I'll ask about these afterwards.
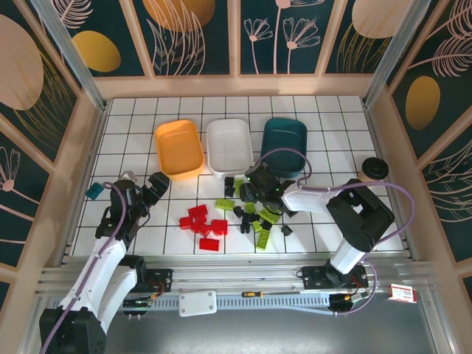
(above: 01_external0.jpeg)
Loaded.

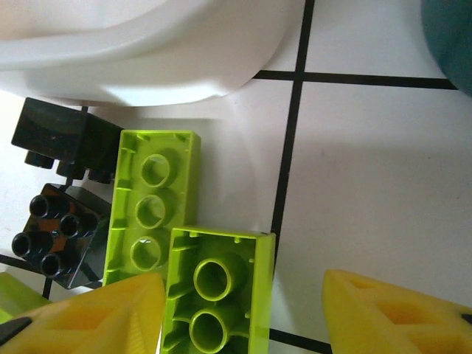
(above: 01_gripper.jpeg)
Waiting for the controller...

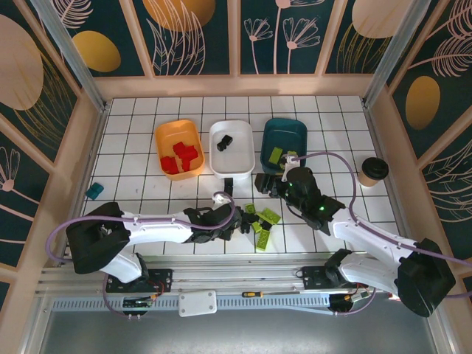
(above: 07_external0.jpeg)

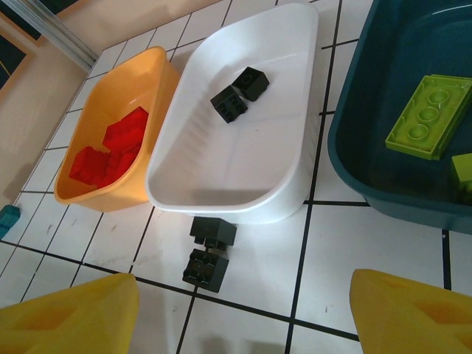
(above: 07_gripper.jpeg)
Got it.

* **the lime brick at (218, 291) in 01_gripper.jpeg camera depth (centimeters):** 9.6
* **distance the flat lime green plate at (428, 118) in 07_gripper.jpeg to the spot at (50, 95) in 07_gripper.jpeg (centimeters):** 79.2
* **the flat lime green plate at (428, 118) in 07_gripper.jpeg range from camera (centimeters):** 21.3
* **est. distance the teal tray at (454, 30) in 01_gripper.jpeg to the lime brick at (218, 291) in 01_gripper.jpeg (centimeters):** 10.8
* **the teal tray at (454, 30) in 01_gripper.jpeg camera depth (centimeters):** 8.6
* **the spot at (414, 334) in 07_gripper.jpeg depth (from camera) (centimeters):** 6.1
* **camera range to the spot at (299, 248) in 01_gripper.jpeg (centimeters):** 10.9
